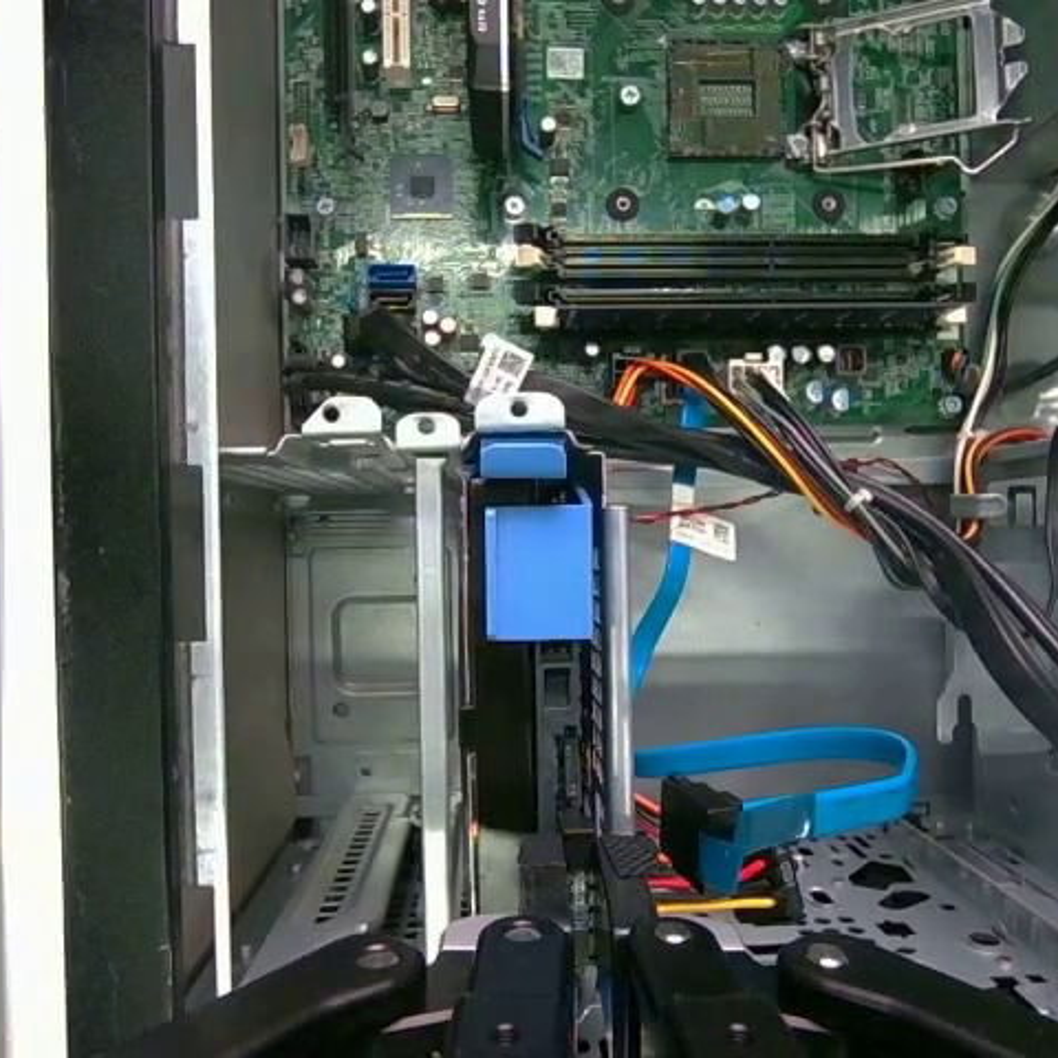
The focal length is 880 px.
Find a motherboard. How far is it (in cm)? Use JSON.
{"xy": [578, 181], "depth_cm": 31.4}
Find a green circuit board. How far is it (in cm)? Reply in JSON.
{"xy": [607, 67], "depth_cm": 31.5}
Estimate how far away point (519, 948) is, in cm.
10.5
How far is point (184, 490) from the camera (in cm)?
15.7
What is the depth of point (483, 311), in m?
0.311
